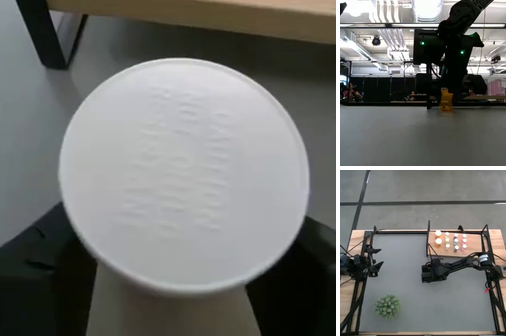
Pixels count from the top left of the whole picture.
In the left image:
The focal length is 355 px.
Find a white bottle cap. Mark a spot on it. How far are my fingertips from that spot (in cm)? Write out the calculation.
Where the fingertips would meet: at (173, 201), depth ≈ 10.9 cm
White bottle cap: at (185, 173), depth ≈ 6.5 cm
Forward = object depth - fingertip depth = 6.5 - 10.9 = -4.4 cm
Right of the fingertips ≈ -0.2 cm
Down from the fingertips ≈ -1.3 cm
Straight-line distance = √(forward² + right² + down²) = √((-4.4)² + (-0.2)² + (-1.3)²) = 4.6 cm
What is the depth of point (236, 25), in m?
0.119
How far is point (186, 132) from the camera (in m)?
0.069
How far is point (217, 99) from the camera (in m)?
0.072
